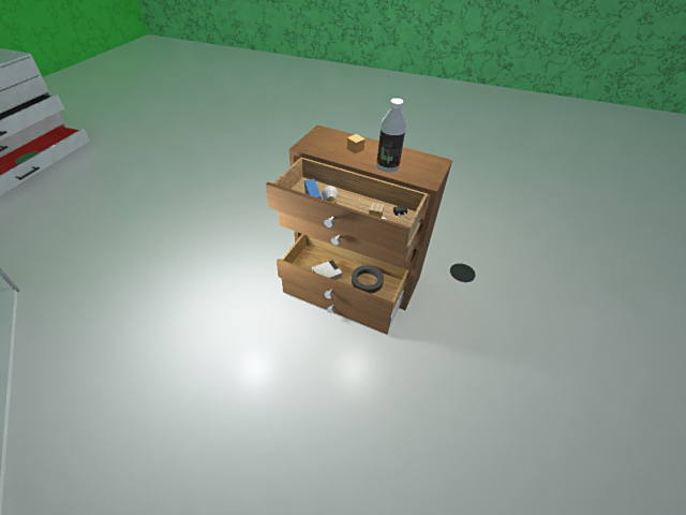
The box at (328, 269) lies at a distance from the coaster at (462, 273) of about 0.59 m.
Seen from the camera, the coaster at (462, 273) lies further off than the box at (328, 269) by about 0.22 m.
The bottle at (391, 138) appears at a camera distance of 1.01 m.
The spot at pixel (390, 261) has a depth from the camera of 1.10 m.
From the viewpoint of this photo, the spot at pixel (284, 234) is 1.68 m away.
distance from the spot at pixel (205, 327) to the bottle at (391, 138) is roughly 0.89 m
